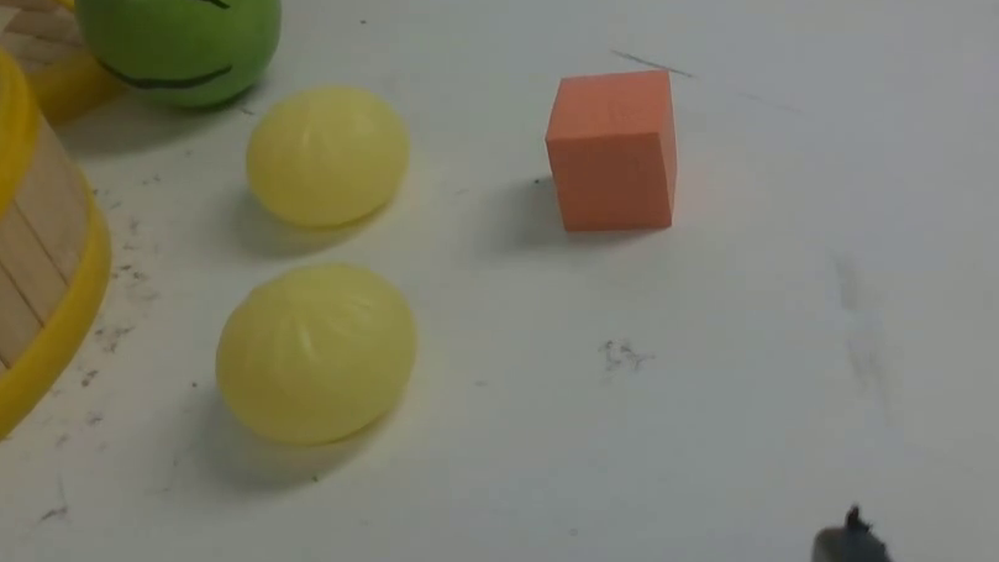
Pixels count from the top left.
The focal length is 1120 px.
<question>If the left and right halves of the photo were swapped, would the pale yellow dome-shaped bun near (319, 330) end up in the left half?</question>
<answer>no</answer>
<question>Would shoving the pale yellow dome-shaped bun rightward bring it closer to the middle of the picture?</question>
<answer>yes</answer>
